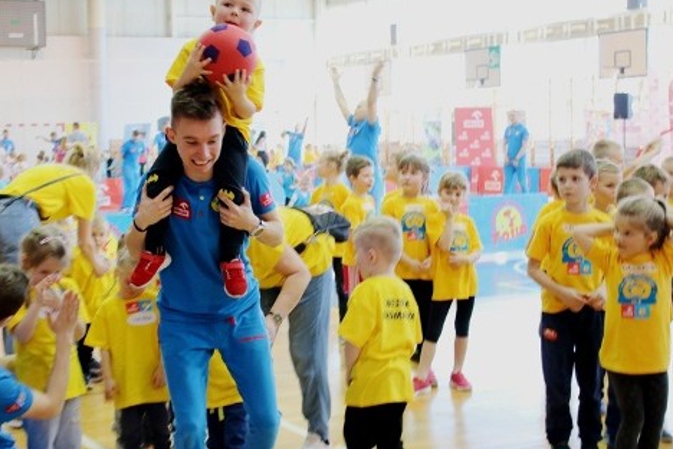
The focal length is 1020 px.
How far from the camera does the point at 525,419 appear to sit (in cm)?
624

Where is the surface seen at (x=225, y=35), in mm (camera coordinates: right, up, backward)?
(-388, 658, -3528)

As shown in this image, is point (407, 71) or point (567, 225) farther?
point (407, 71)

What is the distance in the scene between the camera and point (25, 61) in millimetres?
30535

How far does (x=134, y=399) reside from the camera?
4.87 metres

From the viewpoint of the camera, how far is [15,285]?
3365 mm

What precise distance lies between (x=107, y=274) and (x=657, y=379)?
3.18 m

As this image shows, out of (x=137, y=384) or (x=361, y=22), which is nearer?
(x=137, y=384)

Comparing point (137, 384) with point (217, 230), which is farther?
point (137, 384)

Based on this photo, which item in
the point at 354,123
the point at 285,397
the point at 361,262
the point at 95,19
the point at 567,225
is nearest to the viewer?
the point at 361,262

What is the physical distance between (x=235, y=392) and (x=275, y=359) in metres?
3.41

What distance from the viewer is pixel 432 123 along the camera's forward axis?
28.8 metres

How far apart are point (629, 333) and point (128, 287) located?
2235 millimetres

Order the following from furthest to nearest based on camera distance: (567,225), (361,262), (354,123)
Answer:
(354,123)
(567,225)
(361,262)

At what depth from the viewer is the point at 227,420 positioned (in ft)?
15.6

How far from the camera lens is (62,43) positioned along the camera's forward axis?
31257 millimetres

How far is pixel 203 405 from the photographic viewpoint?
383cm

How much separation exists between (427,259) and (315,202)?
1.60m

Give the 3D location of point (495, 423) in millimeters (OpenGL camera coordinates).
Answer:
(951, -1193, -6143)

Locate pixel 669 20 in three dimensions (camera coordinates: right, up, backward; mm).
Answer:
(7545, 4617, -23383)

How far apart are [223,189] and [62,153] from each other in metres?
22.7

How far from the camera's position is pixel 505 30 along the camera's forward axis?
28148 millimetres

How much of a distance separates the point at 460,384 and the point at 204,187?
3761mm
